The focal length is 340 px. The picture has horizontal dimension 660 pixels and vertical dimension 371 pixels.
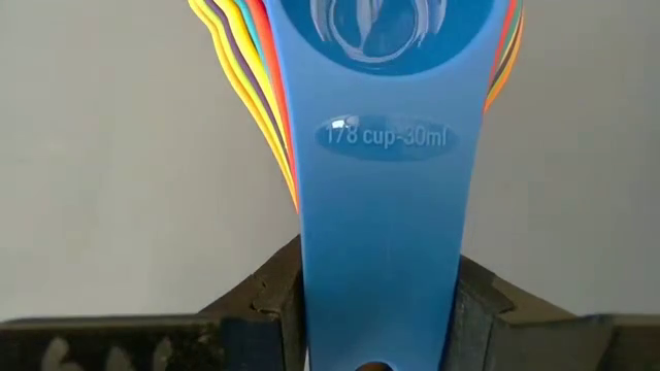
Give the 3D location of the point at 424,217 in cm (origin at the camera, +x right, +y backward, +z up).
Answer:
(1.9, -7.1, -0.6)

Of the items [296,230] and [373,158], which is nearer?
[373,158]

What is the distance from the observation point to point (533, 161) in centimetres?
21.2

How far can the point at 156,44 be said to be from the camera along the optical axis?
0.695ft

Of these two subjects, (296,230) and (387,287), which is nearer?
(387,287)

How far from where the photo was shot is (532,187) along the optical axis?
0.699 ft

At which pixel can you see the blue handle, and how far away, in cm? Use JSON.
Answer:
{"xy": [381, 206], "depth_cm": 7.0}

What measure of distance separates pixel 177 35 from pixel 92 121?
7.8 cm

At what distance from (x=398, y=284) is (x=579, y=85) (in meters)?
0.21

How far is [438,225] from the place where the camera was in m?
0.07

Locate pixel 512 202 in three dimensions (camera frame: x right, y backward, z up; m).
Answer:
(0.115, -0.214, -0.009)

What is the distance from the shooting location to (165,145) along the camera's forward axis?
21.3cm

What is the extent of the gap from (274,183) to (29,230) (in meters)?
0.16

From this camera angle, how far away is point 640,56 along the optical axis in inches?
7.82

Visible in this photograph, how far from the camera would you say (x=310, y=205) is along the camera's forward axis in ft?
0.23

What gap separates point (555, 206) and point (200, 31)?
0.25 meters

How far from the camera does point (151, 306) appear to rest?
21.8 centimetres
